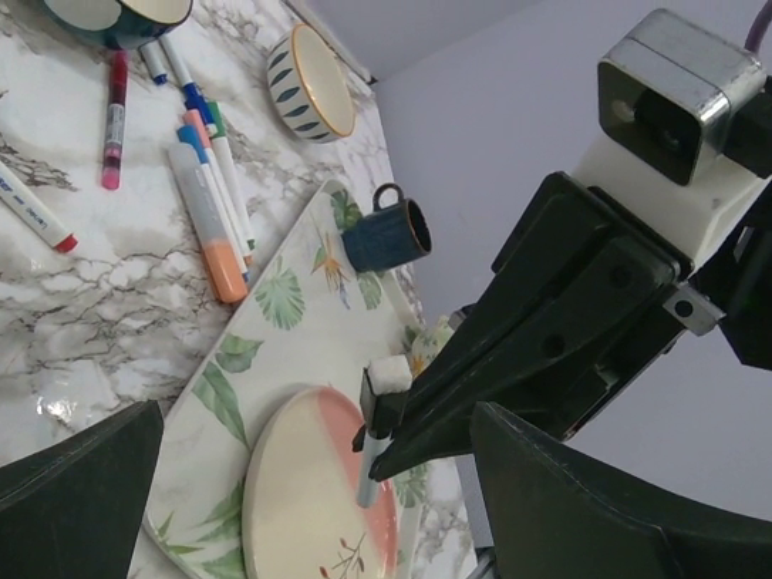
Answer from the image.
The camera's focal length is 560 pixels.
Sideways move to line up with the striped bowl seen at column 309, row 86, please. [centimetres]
Left 2.1cm.
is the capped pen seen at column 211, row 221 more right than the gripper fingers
Nope.
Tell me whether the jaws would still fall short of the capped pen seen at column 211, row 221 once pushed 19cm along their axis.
Yep.
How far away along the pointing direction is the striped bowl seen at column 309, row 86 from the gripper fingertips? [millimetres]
431mm.
